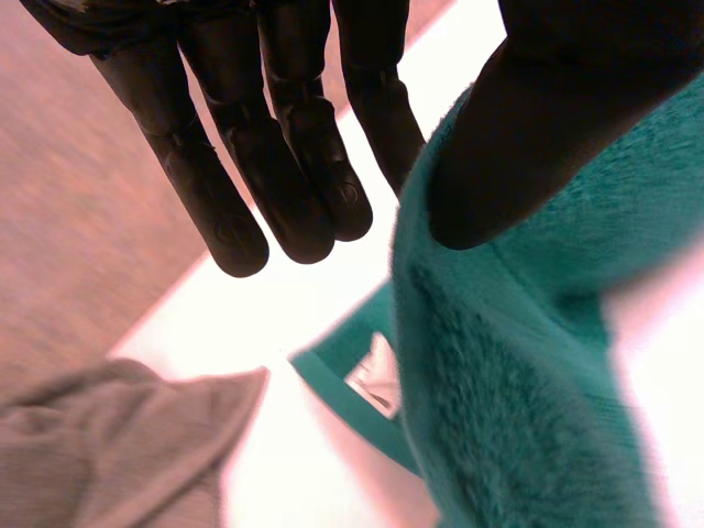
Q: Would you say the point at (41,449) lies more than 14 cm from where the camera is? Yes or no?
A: yes
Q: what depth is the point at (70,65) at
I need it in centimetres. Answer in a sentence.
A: Its depth is about 53.4 cm.
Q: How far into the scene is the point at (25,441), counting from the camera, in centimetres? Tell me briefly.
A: Depth: 32.3 cm.
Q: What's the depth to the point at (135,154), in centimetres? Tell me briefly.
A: 59.8 cm from the camera.
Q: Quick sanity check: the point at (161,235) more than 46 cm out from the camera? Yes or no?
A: yes
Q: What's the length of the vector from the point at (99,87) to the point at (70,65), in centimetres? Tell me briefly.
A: Close to 3.7 cm.
